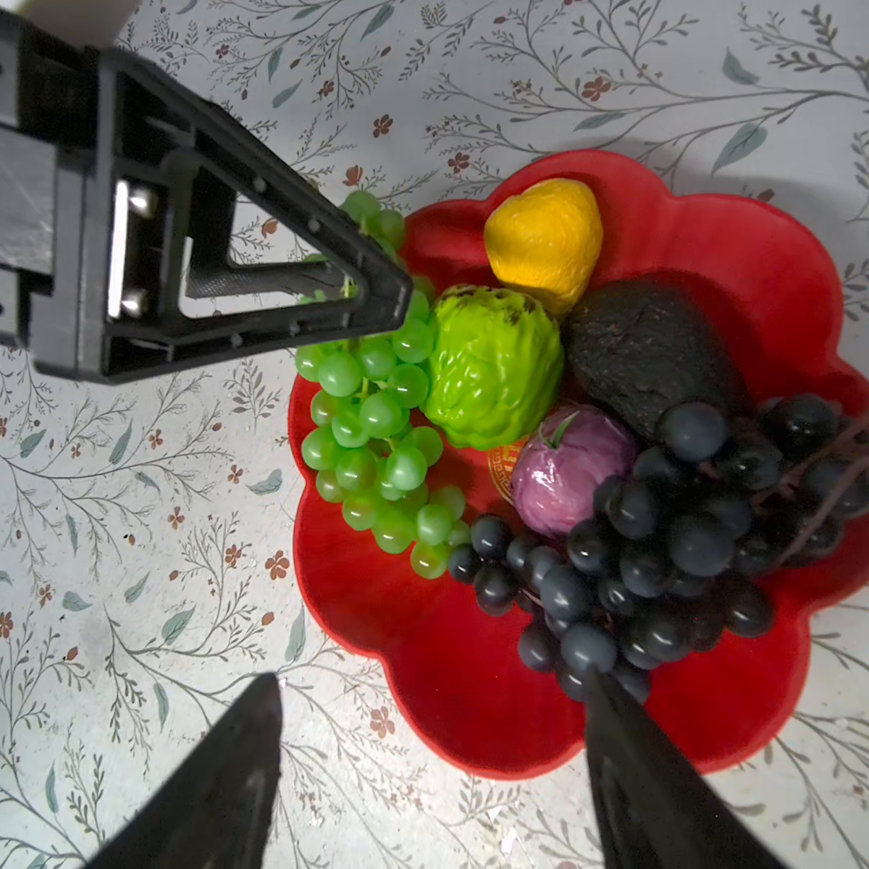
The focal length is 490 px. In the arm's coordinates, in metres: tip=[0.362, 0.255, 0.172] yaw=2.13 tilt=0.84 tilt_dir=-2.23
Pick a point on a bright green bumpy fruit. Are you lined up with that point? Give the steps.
Bright green bumpy fruit: pixel (492, 368)
Spot straight below the gripper: (532, 642)
Gap right in the picture ≈ -0.006 m
Gap up in the picture ≈ 0.102 m
Picture right, in the arm's axes = (cos(yaw), sin(yaw)) = (cos(2.13), sin(2.13)) = (-0.531, 0.848)
Picture up, in the arm's axes = (-sin(yaw), cos(yaw)) = (-0.848, -0.531)
Move = gap right × picture right + gap up × picture up = -0.006 × (-0.531, 0.848) + 0.102 × (-0.848, -0.531) = (-0.083, -0.059) m
Goal = tip + move = (0.362, 0.255) + (-0.083, -0.059) = (0.279, 0.196) m
Length of the move = √((-0.083)² + (-0.059)²) = 0.102 m
Lined up (within 0.02 m)? 0.102 ≥ 0.02, so no
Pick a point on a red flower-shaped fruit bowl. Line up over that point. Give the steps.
Red flower-shaped fruit bowl: pixel (466, 678)
Spot straight below the gripper: (532, 642)
Gap right in the picture ≈ -0.034 m
Gap up in the picture ≈ -0.017 m
Picture right, in the arm's axes = (cos(yaw), sin(yaw)) = (cos(2.13), sin(2.13)) = (-0.531, 0.848)
Picture up, in the arm's axes = (-sin(yaw), cos(yaw)) = (-0.848, -0.531)
Move = gap right × picture right + gap up × picture up = -0.034 × (-0.531, 0.848) + (-0.017) × (-0.848, -0.531) = (0.032, -0.020) m
Goal = tip + move = (0.362, 0.255) + (0.032, -0.020) = (0.394, 0.235) m
Length of the move = √(0.032² + (-0.020)²) = 0.038 m
Lined up to begin with (within 0.02 m)? 0.038 ≥ 0.02, so no
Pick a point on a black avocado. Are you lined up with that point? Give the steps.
Black avocado: pixel (646, 353)
Spot straight below the gripper: (532, 642)
Gap right in the picture ≈ 0.055 m
Gap up in the picture ≈ 0.105 m
Picture right, in the arm's axes = (cos(yaw), sin(yaw)) = (cos(2.13), sin(2.13)) = (-0.531, 0.848)
Picture up, in the arm's axes = (-sin(yaw), cos(yaw)) = (-0.848, -0.531)
Move = gap right × picture right + gap up × picture up = 0.055 × (-0.531, 0.848) + 0.105 × (-0.848, -0.531) = (-0.118, -0.009) m
Goal = tip + move = (0.362, 0.255) + (-0.118, -0.009) = (0.244, 0.246) m
Length of the move = √((-0.118)² + (-0.009)²) = 0.118 m
Lined up (within 0.02 m)? 0.118 ≥ 0.02, so no
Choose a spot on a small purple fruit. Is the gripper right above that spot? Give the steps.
Small purple fruit: pixel (568, 467)
Spot straight below the gripper: (532, 642)
Gap right in the picture ≈ 0.020 m
Gap up in the picture ≈ 0.063 m
Picture right, in the arm's axes = (cos(yaw), sin(yaw)) = (cos(2.13), sin(2.13)) = (-0.531, 0.848)
Picture up, in the arm's axes = (-sin(yaw), cos(yaw)) = (-0.848, -0.531)
Move = gap right × picture right + gap up × picture up = 0.020 × (-0.531, 0.848) + 0.063 × (-0.848, -0.531) = (-0.064, -0.016) m
Goal = tip + move = (0.362, 0.255) + (-0.064, -0.016) = (0.298, 0.239) m
Length of the move = √((-0.064)² + (-0.016)²) = 0.066 m
Lined up (within 0.02 m)? 0.066 ≥ 0.02, so no
